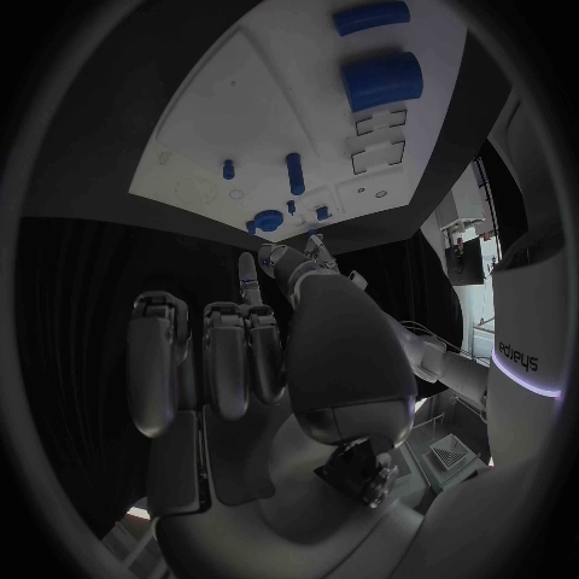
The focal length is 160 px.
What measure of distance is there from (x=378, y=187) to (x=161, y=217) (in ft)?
1.308

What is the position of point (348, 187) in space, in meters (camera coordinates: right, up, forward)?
(0.104, 0.136, 0.239)

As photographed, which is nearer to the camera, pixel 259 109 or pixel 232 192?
pixel 259 109

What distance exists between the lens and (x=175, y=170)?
0.497 feet

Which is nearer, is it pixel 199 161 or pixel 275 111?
pixel 275 111

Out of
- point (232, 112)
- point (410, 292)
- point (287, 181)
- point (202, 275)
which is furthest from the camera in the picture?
point (410, 292)

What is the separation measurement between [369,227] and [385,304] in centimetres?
84.1

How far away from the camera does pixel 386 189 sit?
0.245 metres

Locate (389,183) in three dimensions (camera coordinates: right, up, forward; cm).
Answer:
(18.0, 14.6, 22.6)

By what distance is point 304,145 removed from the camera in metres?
0.147

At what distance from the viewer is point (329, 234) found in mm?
498

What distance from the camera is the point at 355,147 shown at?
0.146 m

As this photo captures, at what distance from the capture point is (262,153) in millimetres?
150

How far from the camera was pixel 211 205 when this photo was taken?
247mm

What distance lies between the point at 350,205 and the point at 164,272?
2.469 ft

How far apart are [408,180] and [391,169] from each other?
0.195 ft

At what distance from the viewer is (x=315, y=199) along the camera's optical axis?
0.272 m

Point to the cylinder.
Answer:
[380,79]
